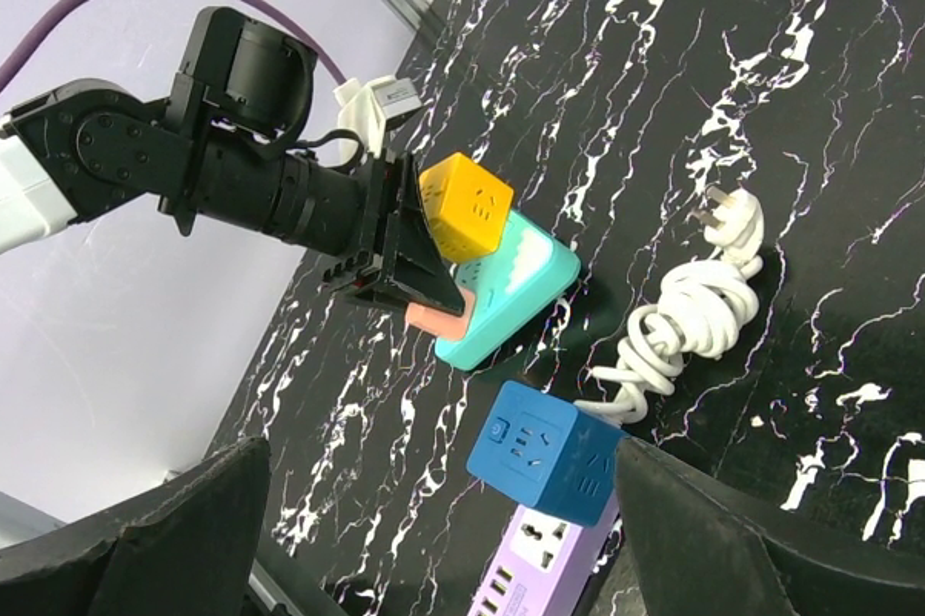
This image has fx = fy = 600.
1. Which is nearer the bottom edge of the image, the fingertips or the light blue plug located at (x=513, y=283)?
the fingertips
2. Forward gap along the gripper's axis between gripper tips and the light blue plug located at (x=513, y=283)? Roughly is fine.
257 millimeters
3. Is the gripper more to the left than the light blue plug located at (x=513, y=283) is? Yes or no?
yes
